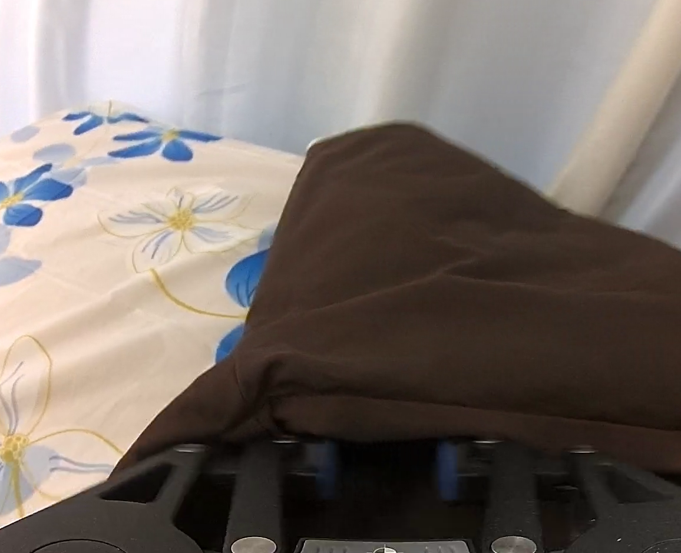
Tell me: point 148,326 or point 155,158, which is nearer the camera?
Point 148,326.
Tell me: point 20,468 or point 76,63, which is nearer the camera?
Point 20,468.
Tell me: point 47,166 or point 578,80, which is nearer the camera?
Point 47,166.
Tell me how far it is between point 260,202 and point 148,326. In inches, please.
5.1 inches.
